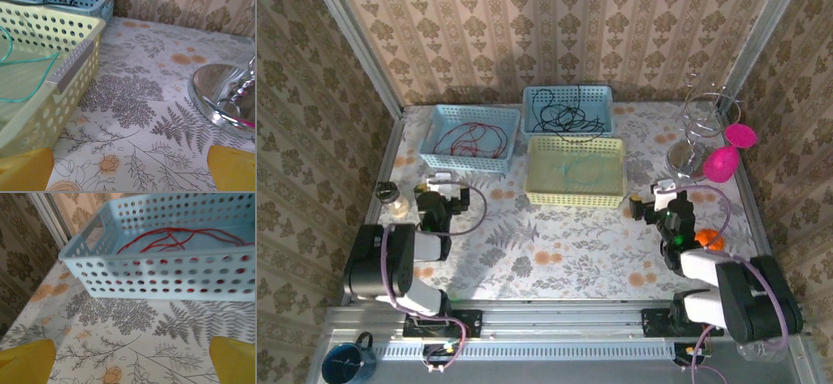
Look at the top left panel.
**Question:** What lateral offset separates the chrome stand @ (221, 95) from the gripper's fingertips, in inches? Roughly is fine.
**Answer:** right by 6 inches

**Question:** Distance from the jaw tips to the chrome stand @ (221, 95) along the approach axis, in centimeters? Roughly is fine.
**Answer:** 14 centimeters

